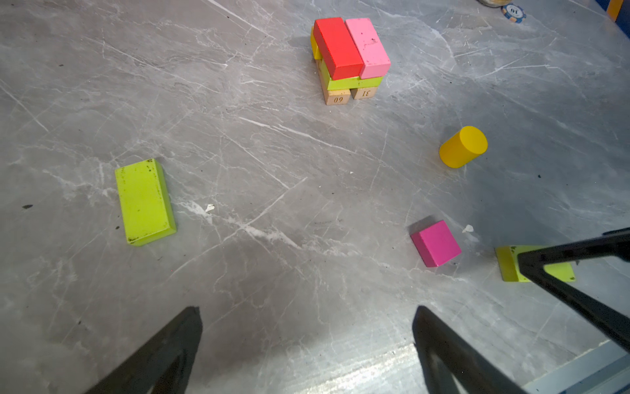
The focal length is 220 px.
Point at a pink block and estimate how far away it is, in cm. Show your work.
Location: (434, 241)
Endpoints: (419, 253), (452, 235)
Apparent span = √((452 - 419)² + (253 - 235)²) = 38 px
True span ≈ 3.3 cm
Distance = focal length · true span / apparent span = 220 · 3.3 / 38 = 19.1 cm
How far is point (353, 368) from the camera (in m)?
0.169
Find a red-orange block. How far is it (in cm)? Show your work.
Location: (338, 48)
Endpoints: (325, 18), (350, 77)
Apparent span = √((350 - 325)² + (77 - 18)²) = 64 px
True span ≈ 6.3 cm
Distance = focal length · true span / apparent span = 220 · 6.3 / 64 = 21.7 cm
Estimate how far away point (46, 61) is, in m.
0.218
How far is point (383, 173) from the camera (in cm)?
22.8
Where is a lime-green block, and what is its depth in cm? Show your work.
Location: (143, 193)
Endpoints: (135, 163), (153, 240)
Apparent span = √((153 - 135)² + (240 - 163)²) = 79 px
True span ≈ 6.2 cm
Distance = focal length · true span / apparent span = 220 · 6.2 / 79 = 17.3 cm
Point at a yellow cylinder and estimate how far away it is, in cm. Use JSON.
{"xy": [467, 145], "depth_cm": 21.5}
